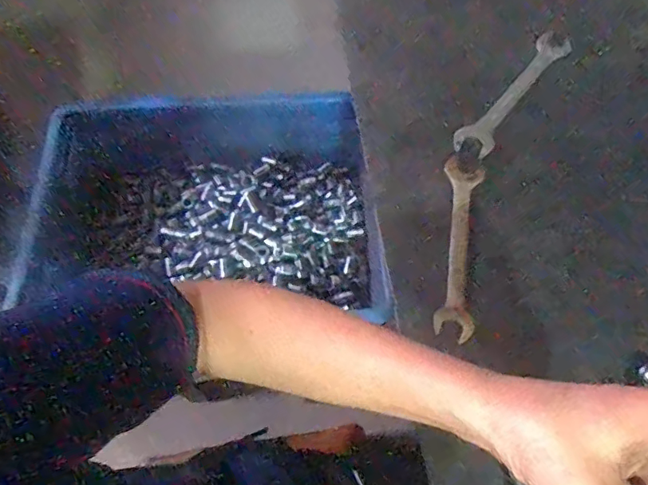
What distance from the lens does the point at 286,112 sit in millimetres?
689

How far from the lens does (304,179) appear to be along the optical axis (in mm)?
737

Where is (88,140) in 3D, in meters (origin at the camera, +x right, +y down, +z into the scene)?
(-0.285, -0.123, 0.644)

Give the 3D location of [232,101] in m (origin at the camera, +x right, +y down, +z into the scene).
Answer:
(-0.112, -0.173, 0.654)

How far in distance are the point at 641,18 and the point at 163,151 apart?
1.787 ft

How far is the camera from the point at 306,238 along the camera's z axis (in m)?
0.655

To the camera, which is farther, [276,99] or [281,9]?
[281,9]

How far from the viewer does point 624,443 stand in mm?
234

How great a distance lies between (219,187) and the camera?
71.1cm

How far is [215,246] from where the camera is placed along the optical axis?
629 mm

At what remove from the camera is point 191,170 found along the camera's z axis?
725mm

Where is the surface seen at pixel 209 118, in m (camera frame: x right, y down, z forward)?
(-0.144, -0.156, 0.669)

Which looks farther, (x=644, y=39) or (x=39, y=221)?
(x=39, y=221)

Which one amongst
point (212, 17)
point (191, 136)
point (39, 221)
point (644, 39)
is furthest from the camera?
point (212, 17)

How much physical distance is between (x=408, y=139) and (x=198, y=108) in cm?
28.6

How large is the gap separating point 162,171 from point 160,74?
0.202 m

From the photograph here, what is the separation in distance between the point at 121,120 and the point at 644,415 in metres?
0.594

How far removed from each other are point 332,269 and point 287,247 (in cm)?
6.3

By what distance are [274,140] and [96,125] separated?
0.726ft

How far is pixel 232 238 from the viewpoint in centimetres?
63.4

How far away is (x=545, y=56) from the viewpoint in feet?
1.786

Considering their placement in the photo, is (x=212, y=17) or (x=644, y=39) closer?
(x=644, y=39)

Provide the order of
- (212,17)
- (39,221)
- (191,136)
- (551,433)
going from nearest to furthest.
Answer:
(551,433) → (39,221) → (191,136) → (212,17)
